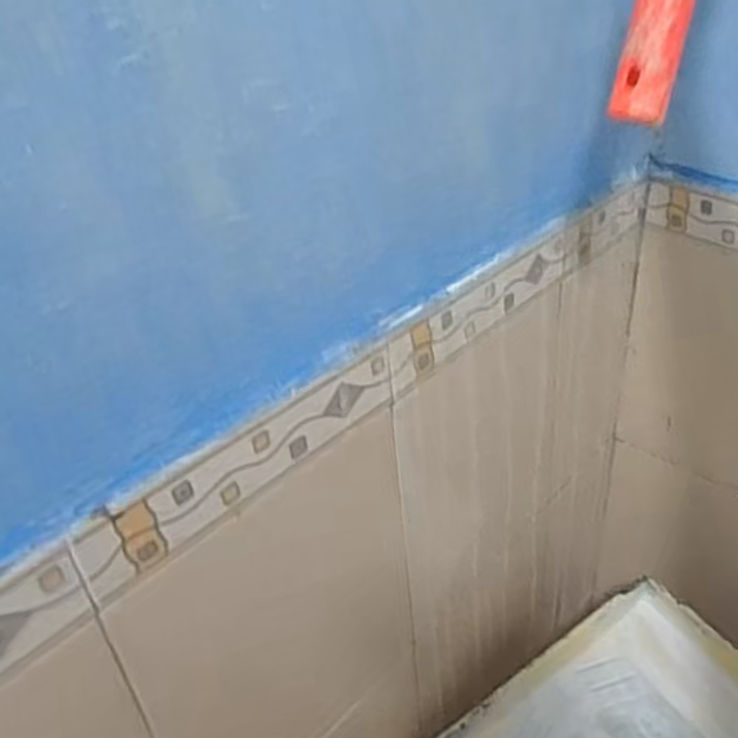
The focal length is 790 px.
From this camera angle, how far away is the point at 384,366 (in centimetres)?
48.1

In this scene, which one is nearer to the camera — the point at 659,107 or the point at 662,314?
the point at 659,107

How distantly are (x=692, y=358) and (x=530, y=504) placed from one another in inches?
8.19

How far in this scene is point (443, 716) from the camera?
0.752m

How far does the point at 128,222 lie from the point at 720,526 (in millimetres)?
688

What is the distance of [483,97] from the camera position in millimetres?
467

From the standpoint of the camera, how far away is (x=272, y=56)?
0.357 meters

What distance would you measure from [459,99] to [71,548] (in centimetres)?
30.5

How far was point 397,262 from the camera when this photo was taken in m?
0.463

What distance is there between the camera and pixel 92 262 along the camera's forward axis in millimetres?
336

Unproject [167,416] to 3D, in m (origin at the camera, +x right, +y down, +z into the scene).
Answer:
(-0.087, 0.022, 0.387)

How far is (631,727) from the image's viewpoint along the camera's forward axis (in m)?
0.683

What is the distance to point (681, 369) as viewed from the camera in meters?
0.723

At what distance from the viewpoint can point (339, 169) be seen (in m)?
0.407

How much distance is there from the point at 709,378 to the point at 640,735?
1.101 feet

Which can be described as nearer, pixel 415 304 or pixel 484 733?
pixel 415 304

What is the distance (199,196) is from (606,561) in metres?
0.732

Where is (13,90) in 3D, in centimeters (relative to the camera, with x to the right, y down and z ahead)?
(-11.4, -9.3, 29.1)

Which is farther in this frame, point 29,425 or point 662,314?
point 662,314

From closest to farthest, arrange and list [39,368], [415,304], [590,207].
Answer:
[39,368]
[415,304]
[590,207]

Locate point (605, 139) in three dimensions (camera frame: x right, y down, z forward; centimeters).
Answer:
(18.6, -17.8, 58.8)

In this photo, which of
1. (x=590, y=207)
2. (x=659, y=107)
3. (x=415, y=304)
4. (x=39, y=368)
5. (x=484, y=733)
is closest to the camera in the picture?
(x=39, y=368)

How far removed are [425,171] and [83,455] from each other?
0.759 feet
